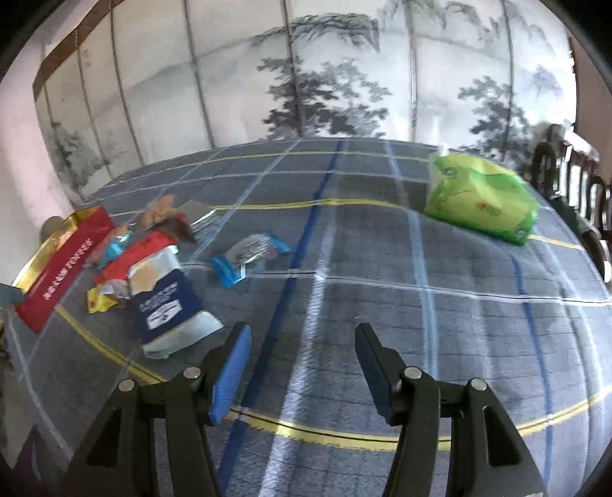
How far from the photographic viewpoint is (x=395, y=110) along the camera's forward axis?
78.8 cm

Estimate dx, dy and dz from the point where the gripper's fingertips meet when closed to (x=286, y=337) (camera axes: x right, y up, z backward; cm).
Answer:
(-1.1, -1.0, -1.7)

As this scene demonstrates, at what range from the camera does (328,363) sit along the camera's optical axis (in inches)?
5.10

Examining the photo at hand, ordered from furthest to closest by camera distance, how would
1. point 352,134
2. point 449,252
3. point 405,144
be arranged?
point 352,134, point 405,144, point 449,252

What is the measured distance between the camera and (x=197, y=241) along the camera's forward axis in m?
0.236

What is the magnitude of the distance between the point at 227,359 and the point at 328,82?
3.342 feet

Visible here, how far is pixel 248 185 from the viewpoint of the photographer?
333 mm

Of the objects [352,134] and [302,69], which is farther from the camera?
[352,134]

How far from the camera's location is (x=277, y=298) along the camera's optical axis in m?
0.170

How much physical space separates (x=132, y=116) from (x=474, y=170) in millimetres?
1535

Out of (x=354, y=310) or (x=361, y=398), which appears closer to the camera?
(x=361, y=398)

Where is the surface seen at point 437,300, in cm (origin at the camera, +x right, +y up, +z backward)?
(10.0, -2.6, -15.2)

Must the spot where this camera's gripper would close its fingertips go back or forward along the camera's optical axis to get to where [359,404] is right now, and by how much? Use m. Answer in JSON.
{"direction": "back", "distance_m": 0.021}

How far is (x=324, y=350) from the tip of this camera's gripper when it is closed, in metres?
0.021

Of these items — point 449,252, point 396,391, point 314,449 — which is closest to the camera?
point 396,391

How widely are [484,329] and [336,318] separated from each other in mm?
111

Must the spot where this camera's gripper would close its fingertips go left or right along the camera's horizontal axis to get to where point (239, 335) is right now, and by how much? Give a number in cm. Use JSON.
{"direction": "left", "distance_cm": 3.1}

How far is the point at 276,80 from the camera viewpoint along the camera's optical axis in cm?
75.8

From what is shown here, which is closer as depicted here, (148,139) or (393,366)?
(393,366)

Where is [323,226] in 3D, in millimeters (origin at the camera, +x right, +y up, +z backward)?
(21, 38, -232)

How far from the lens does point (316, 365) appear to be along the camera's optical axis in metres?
0.129

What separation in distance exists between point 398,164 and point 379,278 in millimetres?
275

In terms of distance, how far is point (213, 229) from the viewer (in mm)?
246

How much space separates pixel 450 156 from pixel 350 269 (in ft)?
0.589

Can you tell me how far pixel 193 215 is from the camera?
236 mm

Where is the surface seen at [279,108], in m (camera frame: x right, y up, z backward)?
(-0.095, 0.673, -0.849)

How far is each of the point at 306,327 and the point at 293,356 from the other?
2.2cm
